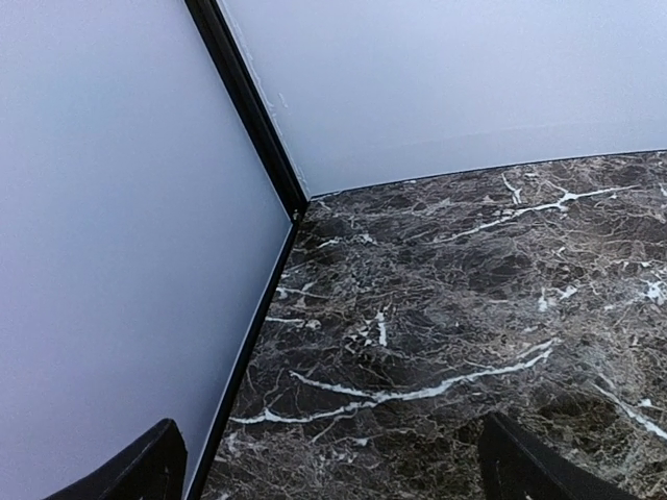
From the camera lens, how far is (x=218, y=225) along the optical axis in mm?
407

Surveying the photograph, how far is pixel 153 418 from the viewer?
0.27 meters

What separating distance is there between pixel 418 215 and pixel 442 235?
0.173ft

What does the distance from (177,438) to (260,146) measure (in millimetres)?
474

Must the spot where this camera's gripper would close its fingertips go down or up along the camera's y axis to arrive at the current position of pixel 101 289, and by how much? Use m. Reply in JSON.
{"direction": "up", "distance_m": 0.024}

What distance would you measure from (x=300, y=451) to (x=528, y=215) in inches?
13.16

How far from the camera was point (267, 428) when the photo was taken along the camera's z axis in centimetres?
27.8

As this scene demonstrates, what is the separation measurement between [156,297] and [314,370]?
0.16 meters

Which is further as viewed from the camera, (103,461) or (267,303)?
(267,303)

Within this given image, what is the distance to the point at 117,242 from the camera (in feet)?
0.88

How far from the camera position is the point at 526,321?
0.27 metres

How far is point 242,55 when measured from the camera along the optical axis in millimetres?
447

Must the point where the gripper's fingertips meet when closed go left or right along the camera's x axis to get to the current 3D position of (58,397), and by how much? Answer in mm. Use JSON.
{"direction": "left", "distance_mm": 191}

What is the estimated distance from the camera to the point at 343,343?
32.3 cm

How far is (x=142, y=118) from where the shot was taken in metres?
0.31

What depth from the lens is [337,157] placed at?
1.735ft

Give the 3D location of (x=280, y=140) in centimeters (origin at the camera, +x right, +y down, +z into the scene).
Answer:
(-6.7, -17.0, 52.7)

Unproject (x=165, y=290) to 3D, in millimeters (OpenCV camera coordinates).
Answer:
(-151, 37, 315)

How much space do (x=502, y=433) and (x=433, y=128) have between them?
17.85 inches

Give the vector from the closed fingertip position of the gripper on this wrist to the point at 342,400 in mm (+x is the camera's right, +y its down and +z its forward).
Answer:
(12, 69, 185)

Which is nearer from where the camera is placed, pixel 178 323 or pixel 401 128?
pixel 178 323

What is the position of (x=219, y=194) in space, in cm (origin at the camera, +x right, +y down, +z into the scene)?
(-12.8, -6.9, 41.8)

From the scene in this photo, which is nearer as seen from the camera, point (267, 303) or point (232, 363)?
point (232, 363)

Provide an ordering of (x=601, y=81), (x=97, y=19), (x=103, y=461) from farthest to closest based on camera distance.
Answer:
(x=601, y=81)
(x=97, y=19)
(x=103, y=461)

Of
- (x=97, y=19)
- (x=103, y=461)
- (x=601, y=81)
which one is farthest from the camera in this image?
(x=601, y=81)

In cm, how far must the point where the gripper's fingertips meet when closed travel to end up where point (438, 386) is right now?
19.2

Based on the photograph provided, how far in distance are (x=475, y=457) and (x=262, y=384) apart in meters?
0.20
